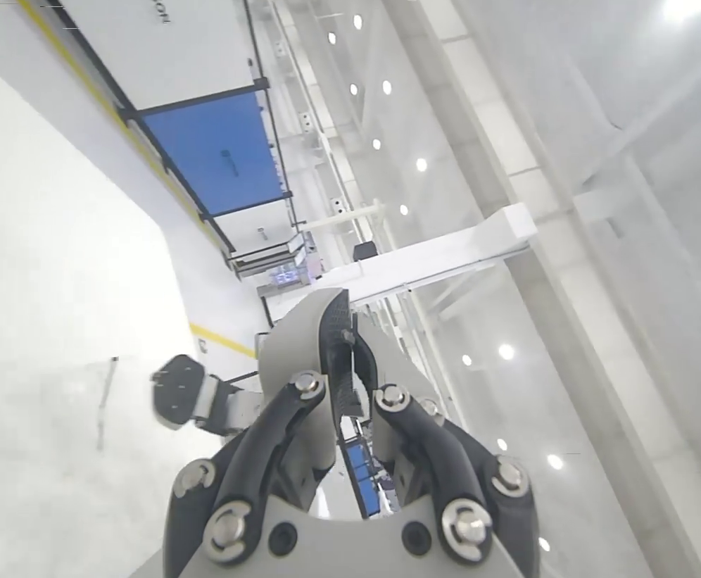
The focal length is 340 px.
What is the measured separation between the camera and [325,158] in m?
5.129

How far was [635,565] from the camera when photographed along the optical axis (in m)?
2.509

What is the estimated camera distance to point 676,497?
6.761 feet

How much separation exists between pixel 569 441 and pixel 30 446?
12.490 feet

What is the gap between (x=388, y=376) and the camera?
0.101m

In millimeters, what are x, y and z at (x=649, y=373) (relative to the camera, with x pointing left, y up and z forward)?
(-2212, -619, 2310)

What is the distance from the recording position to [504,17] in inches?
100.81

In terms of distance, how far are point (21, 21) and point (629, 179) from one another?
351.9 cm

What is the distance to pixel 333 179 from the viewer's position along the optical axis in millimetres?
5099

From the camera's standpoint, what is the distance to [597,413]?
2.635 m

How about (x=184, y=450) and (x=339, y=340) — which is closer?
(x=339, y=340)

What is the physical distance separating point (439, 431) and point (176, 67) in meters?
2.546

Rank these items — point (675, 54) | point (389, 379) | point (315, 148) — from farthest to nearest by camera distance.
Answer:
1. point (315, 148)
2. point (675, 54)
3. point (389, 379)

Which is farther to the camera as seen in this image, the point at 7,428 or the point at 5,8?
the point at 5,8

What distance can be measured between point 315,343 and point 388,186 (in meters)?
4.825

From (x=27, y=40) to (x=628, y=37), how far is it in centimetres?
313.1

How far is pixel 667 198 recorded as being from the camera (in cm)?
195.4

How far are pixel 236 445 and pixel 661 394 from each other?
325.8 cm

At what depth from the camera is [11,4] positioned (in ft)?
4.787

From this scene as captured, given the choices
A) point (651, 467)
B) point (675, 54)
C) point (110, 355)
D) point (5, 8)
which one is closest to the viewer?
point (110, 355)

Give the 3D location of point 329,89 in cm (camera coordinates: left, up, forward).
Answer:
(31.5, 300.7, 504.8)

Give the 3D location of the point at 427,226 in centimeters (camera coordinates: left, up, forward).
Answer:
(-93.2, 74.8, 396.3)

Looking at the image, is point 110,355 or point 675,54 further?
point 675,54
